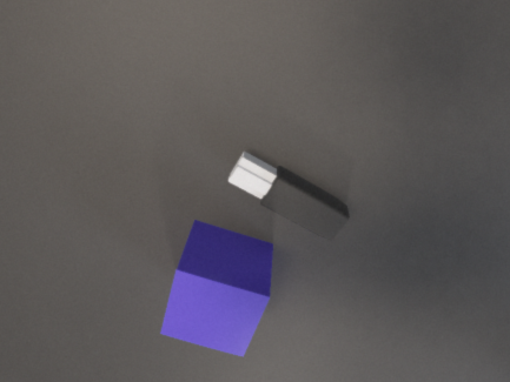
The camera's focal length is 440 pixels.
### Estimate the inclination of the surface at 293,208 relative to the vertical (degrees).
around 90 deg

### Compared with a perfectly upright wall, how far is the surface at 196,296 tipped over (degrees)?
around 90 deg

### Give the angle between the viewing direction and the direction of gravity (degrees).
around 27 deg

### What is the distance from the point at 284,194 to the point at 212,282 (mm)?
around 43 mm

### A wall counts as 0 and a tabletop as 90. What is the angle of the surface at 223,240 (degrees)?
around 0 deg

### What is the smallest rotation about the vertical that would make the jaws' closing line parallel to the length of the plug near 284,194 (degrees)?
around 32 deg

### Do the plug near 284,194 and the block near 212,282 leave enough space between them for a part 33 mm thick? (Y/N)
N

